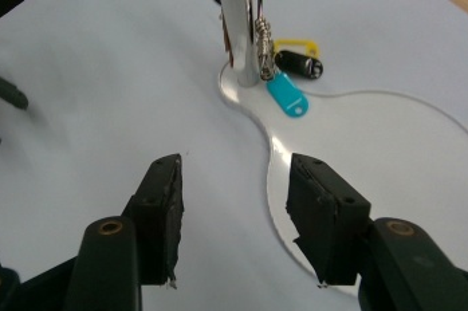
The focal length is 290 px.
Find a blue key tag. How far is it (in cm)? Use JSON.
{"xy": [288, 94], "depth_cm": 26.5}
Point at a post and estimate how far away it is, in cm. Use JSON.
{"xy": [239, 35], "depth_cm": 20.9}
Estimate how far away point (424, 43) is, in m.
0.26
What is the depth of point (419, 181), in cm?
22.7
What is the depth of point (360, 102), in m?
0.25
